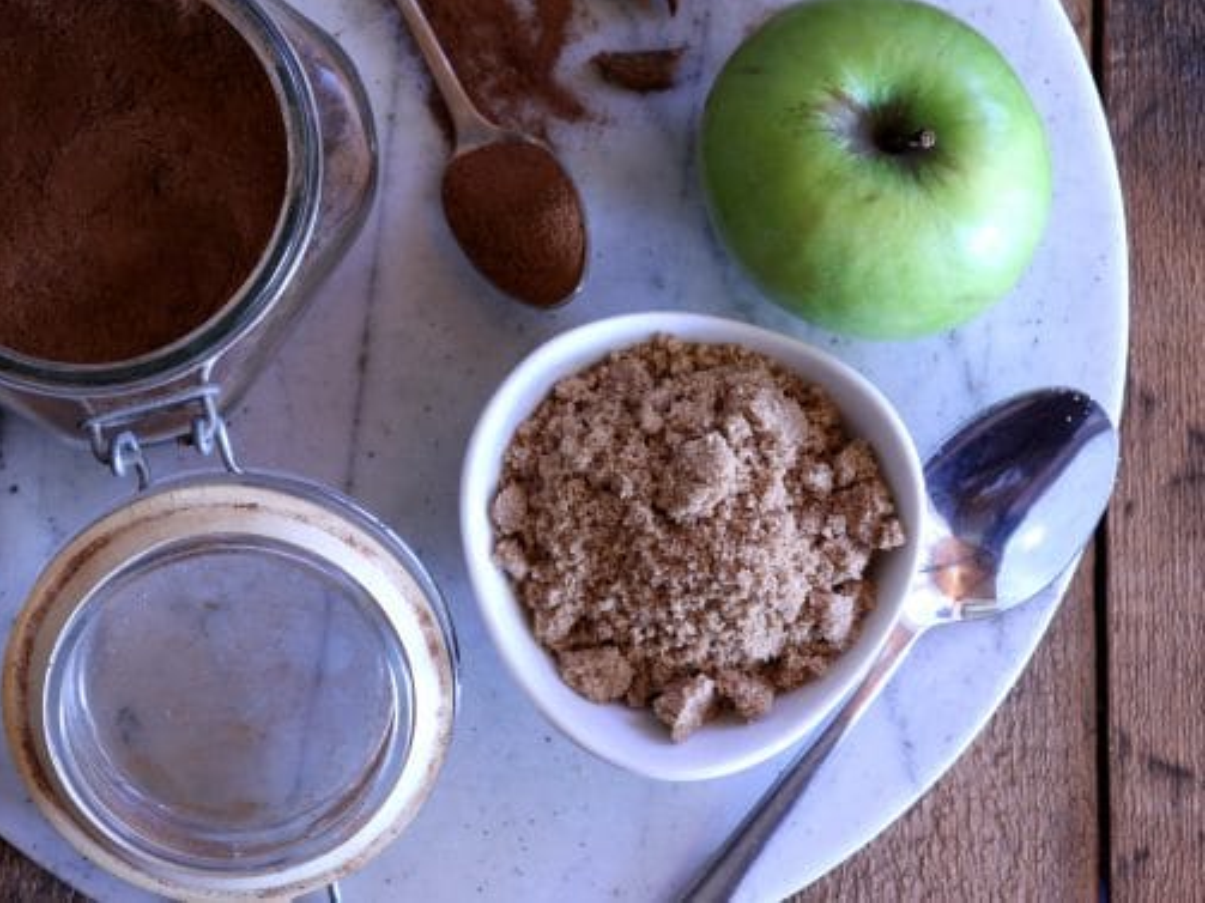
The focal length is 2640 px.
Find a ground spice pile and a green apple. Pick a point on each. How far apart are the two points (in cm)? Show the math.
Ground spice pile: at (693, 530), depth ≈ 55.6 cm
Green apple: at (875, 164), depth ≈ 55.0 cm
Difference across the image ≈ 8.5 cm
Depth difference = 55.6 - 55.0 = 0.6 cm
Straight-line distance = sqrt(difference across the image^2 + depth difference^2) = sqrt(8.5^2 + 0.6^2) = 8.5 cm
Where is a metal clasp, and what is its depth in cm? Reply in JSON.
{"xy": [200, 434], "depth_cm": 56.2}
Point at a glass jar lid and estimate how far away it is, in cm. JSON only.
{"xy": [233, 686], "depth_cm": 57.2}
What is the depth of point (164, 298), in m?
0.54
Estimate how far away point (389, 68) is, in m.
0.60
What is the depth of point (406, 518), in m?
0.60
